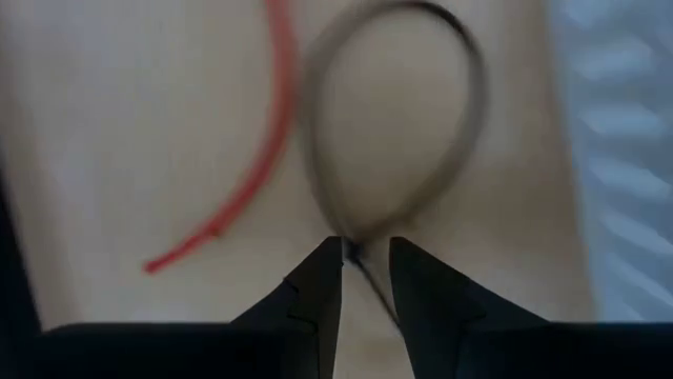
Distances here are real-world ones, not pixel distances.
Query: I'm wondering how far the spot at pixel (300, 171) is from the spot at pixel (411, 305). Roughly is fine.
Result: approx. 6 centimeters
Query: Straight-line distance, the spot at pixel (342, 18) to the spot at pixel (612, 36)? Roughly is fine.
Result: approx. 8 centimeters
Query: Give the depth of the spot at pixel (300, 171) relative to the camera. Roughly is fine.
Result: approx. 12 centimeters
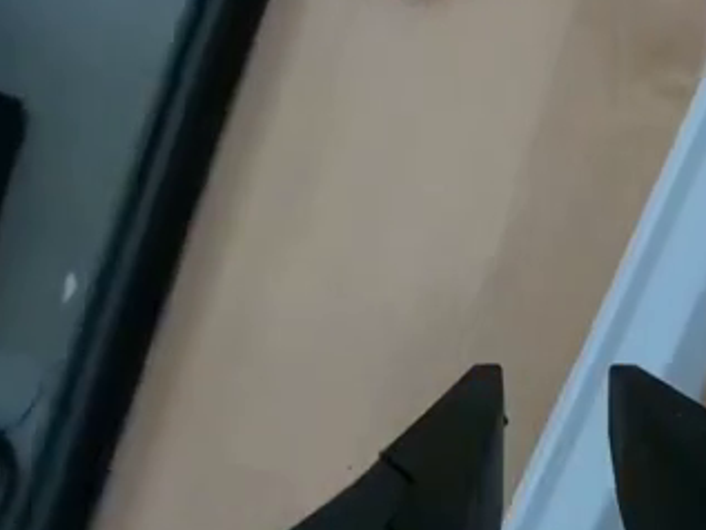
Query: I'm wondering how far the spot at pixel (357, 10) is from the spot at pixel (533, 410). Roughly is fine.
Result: approx. 15 centimeters
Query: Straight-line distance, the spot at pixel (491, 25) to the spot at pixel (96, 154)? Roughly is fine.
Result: approx. 152 centimeters
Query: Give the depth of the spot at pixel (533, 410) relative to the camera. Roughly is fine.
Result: approx. 19 centimeters
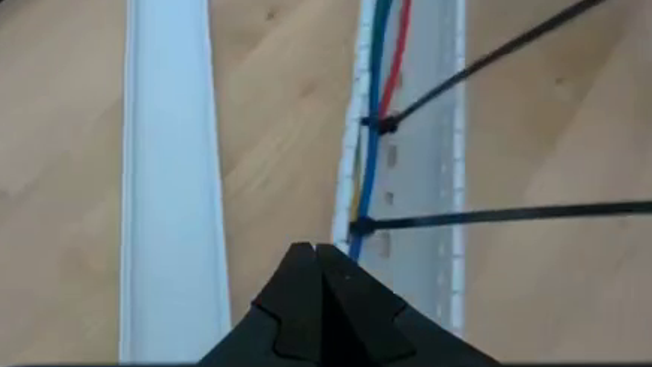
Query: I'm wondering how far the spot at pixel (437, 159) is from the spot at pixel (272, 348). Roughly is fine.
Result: approx. 21 centimeters
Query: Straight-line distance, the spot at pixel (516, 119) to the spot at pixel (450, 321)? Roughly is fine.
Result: approx. 12 centimeters
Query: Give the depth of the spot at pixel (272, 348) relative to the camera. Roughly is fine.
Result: approx. 6 centimeters
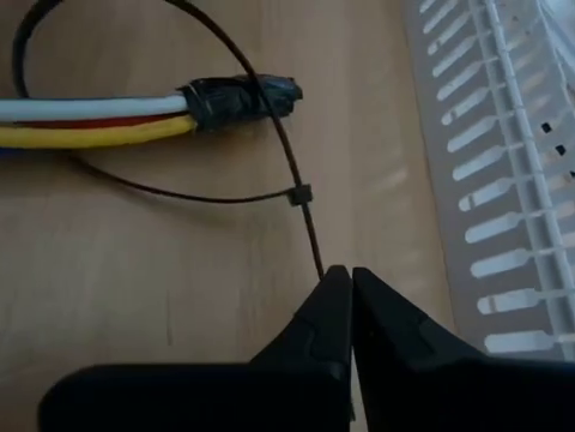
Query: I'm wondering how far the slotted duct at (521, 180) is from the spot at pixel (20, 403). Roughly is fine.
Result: approx. 18 centimeters
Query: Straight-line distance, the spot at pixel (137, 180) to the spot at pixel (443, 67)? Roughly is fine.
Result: approx. 16 centimeters
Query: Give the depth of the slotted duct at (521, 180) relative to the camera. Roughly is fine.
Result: approx. 15 centimeters
